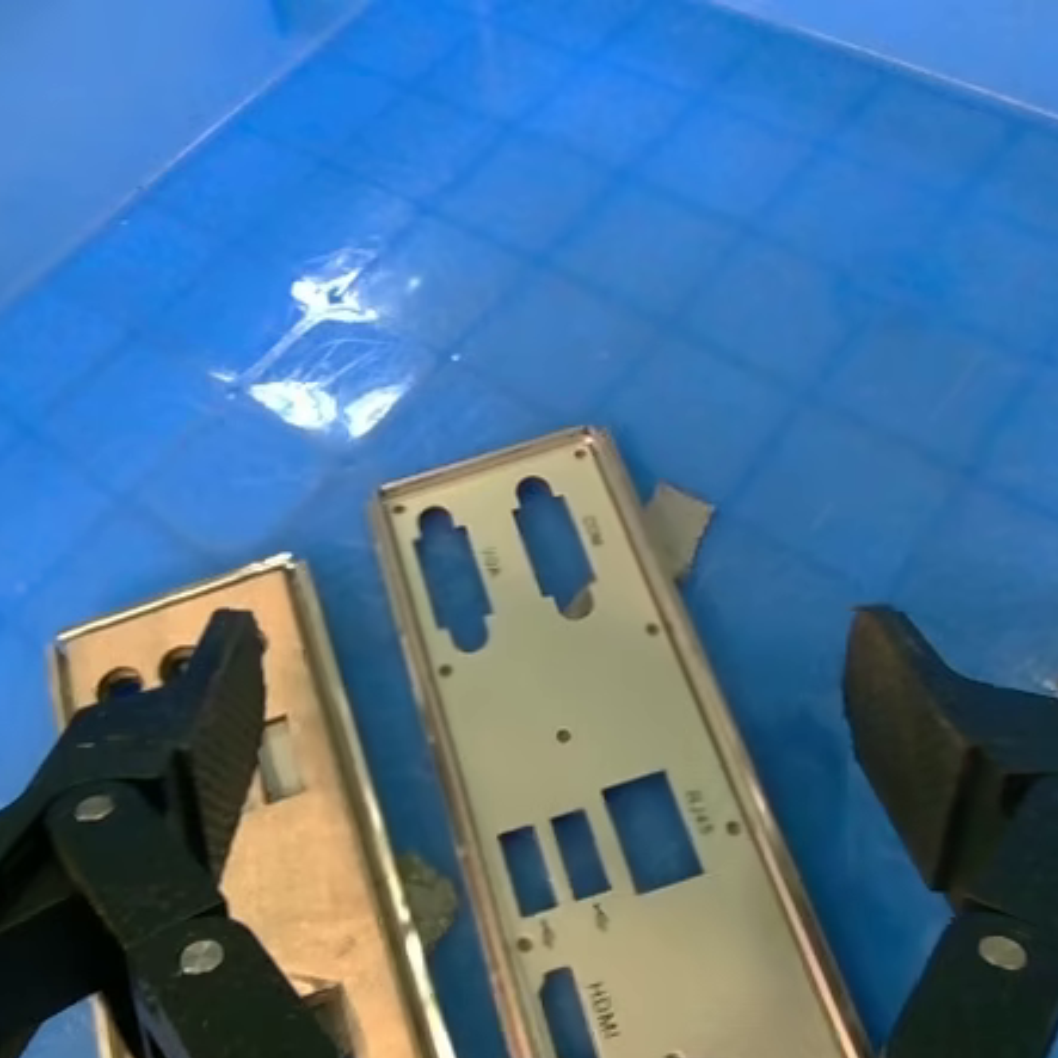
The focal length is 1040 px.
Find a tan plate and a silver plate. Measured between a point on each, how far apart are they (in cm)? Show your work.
Tan plate: at (311, 882), depth ≈ 15.9 cm
Silver plate: at (571, 705), depth ≈ 17.1 cm
Gap across the image ≈ 4.8 cm
Depth gap = 17.1 - 15.9 = 1.2 cm
Total distance = √(gap across the image² + depth gap²) = √(4.8² + 1.2²) = 4.9 cm
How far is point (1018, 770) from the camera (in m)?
0.11
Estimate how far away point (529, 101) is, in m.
0.25
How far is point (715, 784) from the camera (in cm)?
16.3
